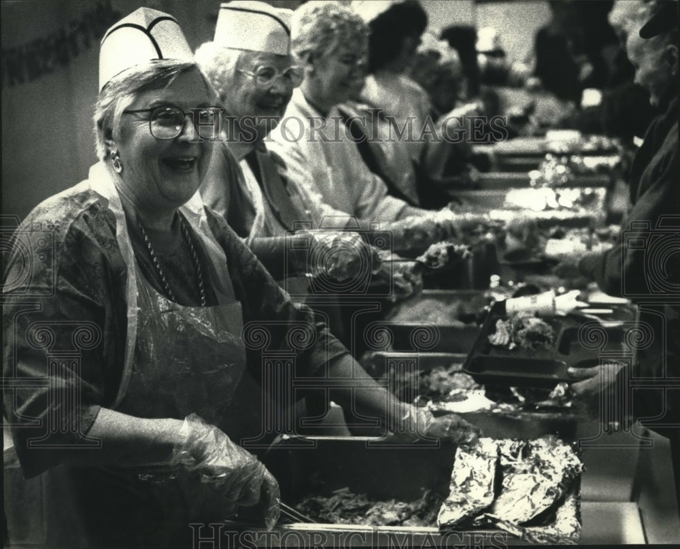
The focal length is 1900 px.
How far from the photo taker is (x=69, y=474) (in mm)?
3580

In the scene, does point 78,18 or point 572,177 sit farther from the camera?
point 572,177

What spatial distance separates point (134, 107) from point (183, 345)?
1.52ft

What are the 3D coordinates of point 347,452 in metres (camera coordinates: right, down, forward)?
(0.02, 0.37, 3.94)

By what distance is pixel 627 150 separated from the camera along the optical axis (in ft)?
17.9

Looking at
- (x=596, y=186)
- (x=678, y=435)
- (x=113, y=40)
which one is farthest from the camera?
(x=596, y=186)

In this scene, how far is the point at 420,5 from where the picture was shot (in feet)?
16.3

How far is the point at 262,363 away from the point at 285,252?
0.25 meters

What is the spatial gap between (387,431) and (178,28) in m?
0.97

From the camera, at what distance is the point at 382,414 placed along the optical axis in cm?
395

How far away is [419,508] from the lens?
12.6 feet

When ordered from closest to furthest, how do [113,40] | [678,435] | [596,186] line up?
[113,40] → [678,435] → [596,186]

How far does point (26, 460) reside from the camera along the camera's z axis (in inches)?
139

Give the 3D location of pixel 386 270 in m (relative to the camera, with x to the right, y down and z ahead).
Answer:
(0.10, -0.01, 4.16)

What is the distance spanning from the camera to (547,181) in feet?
25.9

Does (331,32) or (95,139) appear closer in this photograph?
(95,139)

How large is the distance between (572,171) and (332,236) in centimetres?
426

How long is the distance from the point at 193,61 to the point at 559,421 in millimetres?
1198

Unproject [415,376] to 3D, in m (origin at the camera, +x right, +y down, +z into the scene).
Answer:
(0.16, 0.22, 4.17)

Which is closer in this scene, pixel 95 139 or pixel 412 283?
pixel 95 139

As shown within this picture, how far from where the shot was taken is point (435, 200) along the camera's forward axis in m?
5.67

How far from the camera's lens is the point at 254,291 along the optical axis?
3765mm

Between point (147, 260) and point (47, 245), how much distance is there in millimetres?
191
